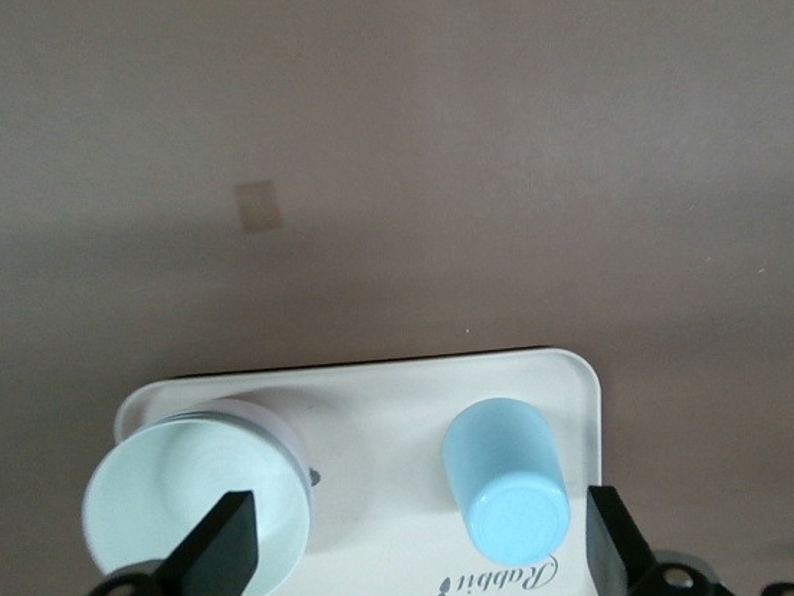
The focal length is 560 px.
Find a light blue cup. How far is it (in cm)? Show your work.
Pixel: (498, 447)
Edges: (486, 400), (527, 563)
Apparent span = sqrt((527 - 486)**2 + (563 - 400)**2) = 168 px
Real span ~ 10.0 cm
Depth = focal length * real span / apparent span = 560 * 10.0 / 168 = 33.3 cm
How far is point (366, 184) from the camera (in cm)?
34.2
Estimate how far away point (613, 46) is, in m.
0.340
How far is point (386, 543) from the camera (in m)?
0.386
